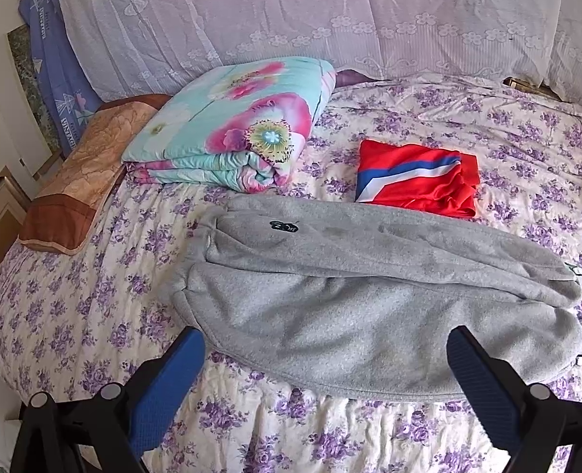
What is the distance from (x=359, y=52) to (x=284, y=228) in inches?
22.05

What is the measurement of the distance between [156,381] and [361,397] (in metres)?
0.295

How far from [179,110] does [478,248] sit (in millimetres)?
705

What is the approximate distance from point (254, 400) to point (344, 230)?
274 millimetres

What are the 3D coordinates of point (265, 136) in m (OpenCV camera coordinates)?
(-0.047, -0.177, 0.504)

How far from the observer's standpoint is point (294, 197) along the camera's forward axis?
1.693 feet

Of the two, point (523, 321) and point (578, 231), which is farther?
point (578, 231)

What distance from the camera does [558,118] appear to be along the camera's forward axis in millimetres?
461

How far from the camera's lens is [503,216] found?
17.18 inches

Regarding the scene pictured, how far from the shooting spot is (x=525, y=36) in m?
0.399

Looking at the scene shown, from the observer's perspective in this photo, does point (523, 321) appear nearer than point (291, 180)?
Yes

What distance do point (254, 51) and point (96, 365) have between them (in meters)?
0.834

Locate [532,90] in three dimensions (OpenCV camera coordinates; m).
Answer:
(0.606, -0.395, 0.501)

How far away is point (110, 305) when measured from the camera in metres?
0.447

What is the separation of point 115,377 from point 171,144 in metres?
0.456

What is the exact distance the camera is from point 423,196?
17.97 inches

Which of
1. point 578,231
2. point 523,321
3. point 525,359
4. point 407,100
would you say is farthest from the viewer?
point 407,100

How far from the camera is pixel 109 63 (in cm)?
75.1

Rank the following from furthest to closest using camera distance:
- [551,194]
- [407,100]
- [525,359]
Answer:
[407,100] > [551,194] > [525,359]

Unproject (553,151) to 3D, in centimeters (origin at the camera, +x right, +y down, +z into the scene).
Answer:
(61.3, -21.5, 47.1)

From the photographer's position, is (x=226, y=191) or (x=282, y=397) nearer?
(x=282, y=397)

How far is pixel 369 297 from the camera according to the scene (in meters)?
0.380

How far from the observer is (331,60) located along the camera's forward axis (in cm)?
70.4
